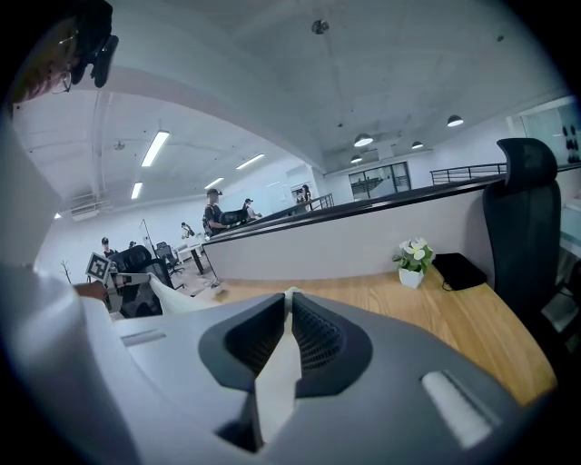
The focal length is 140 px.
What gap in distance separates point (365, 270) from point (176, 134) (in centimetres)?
449.4

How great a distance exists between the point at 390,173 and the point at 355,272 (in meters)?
6.733

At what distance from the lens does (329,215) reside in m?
0.474

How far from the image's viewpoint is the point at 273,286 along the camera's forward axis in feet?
1.903

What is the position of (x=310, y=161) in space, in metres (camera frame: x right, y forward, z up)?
(0.603, 4.006, 2.041)

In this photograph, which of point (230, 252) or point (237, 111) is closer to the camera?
point (230, 252)

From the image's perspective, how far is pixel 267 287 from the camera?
1.922 ft

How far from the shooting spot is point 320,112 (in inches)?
120.14

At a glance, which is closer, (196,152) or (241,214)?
(241,214)

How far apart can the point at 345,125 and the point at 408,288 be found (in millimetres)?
5212

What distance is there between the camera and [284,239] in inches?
21.81

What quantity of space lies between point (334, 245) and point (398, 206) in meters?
0.253

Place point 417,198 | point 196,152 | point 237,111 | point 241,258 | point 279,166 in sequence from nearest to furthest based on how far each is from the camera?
1. point 417,198
2. point 241,258
3. point 237,111
4. point 196,152
5. point 279,166

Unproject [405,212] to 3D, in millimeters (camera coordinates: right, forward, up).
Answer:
(369, 366, 48)

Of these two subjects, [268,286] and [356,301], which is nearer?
[356,301]

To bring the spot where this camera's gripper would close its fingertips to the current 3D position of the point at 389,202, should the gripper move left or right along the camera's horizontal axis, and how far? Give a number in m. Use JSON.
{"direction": "right", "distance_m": 0.330}

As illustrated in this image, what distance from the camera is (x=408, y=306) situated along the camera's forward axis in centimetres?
26.7

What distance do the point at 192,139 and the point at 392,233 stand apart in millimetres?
4721

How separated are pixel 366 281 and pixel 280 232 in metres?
0.374

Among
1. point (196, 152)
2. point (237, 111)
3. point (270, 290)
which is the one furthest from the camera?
point (196, 152)

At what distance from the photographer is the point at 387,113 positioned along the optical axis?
10.084 ft

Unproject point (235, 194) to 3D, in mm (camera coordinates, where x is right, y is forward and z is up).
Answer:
(-2516, 5958, 1472)

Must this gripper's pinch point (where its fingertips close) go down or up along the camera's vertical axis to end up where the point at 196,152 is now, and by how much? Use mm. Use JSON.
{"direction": "up", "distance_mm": 2439}

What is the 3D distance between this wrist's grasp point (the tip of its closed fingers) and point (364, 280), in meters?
0.456

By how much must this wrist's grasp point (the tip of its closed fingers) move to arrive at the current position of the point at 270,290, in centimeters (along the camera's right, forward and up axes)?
(-7.7, 45.0, -21.9)

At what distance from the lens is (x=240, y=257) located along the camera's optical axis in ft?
2.239

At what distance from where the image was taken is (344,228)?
1.495ft
